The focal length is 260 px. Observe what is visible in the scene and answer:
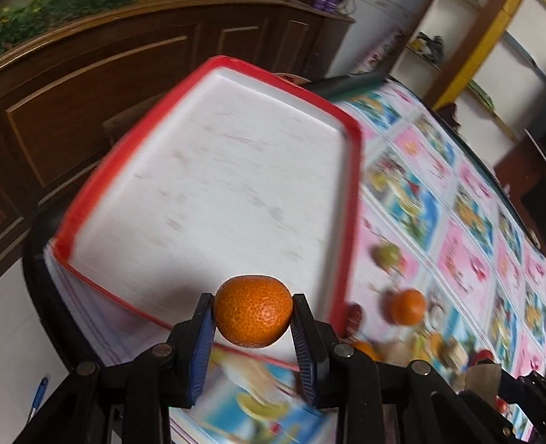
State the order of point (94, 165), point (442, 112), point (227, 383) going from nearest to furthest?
point (227, 383) → point (94, 165) → point (442, 112)

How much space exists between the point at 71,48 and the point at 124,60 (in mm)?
204

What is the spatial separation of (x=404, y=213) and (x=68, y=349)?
366mm

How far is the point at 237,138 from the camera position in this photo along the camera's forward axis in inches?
9.86

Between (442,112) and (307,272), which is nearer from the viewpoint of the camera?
(307,272)

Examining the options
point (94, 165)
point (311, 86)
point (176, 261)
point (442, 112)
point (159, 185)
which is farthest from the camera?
point (442, 112)

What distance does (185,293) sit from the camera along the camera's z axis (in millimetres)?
166

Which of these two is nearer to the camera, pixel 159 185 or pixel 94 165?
pixel 159 185

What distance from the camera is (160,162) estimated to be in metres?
0.207

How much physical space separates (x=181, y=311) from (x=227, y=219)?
0.260ft

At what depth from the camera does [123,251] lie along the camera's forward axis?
16.2 centimetres

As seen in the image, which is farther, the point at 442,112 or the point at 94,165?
the point at 442,112

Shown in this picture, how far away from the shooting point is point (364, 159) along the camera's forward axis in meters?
0.320

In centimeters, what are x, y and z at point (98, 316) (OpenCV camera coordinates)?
(-11.2, 6.1, 13.5)

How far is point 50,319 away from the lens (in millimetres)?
132

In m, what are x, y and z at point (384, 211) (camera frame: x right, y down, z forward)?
(0.129, -0.013, 0.286)

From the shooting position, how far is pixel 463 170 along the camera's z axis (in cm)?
46.0

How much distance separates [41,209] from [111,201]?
900 millimetres

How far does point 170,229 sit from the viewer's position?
183 mm

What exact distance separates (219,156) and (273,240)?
0.301 ft

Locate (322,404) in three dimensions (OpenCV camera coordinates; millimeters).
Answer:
(15, 51, 61)

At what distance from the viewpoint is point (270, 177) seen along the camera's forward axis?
9.48 inches

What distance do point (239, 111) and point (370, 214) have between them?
0.182 m
